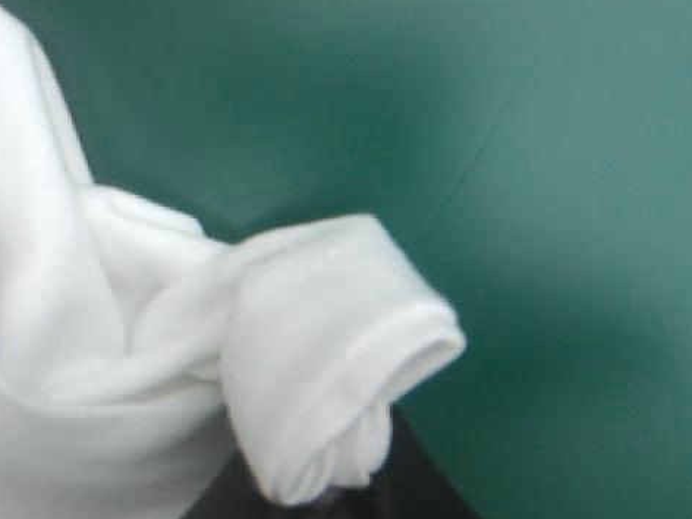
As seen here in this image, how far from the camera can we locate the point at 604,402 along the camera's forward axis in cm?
11.5

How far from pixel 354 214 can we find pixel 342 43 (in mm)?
25

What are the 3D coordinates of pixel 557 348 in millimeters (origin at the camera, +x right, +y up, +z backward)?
(32, -14, -113)

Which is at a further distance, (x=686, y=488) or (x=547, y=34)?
(x=686, y=488)

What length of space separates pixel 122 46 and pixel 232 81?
0.054 feet

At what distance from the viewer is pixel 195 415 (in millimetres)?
111

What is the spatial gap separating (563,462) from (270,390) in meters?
0.053

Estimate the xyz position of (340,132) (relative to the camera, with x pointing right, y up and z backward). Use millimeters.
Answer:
(-1, 18, -104)

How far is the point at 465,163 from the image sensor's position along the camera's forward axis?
10.3cm

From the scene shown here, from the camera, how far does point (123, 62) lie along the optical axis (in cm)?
10.3

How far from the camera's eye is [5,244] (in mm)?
102

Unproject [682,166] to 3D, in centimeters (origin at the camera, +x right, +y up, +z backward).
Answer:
(4.6, 1.3, -10.1)

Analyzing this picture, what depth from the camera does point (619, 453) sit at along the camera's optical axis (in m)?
0.118

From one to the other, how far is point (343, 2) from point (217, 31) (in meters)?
0.018

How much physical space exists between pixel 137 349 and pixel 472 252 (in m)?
0.052

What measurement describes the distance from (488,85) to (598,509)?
7.1 centimetres

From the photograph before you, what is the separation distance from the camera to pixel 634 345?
0.112 m

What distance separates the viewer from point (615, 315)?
0.364 ft

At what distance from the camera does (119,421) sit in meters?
0.108
